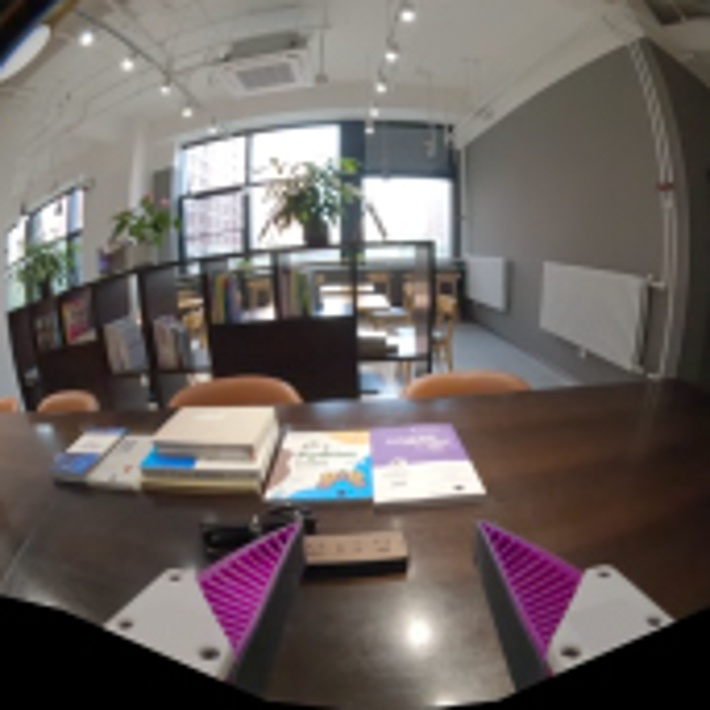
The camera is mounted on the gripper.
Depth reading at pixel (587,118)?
2.27 m
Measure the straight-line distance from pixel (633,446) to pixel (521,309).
3.94 m
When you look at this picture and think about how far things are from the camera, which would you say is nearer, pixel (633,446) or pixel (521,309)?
pixel (633,446)
